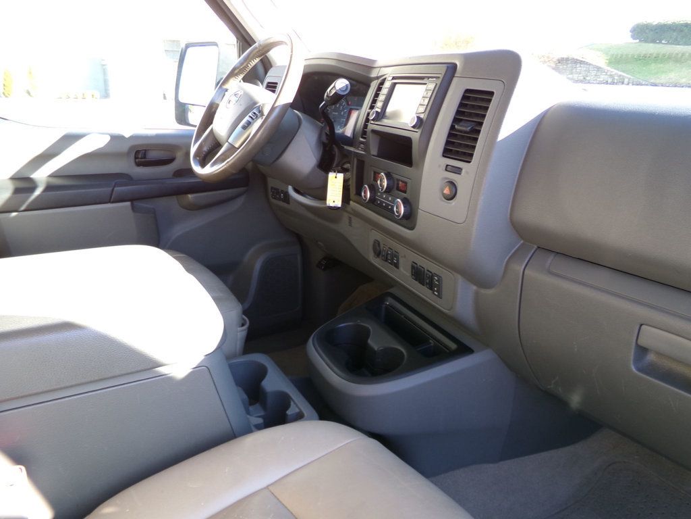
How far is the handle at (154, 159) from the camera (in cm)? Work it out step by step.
Opposite edges: (133, 158), (175, 158)
Actual size ~ 12.1 cm
Size in the image = 175 - 133 = 42 px
Focal length ~ 560 px
Depth = focal length * actual size / size in the image = 560 * 12.1 / 42 = 161.3 cm
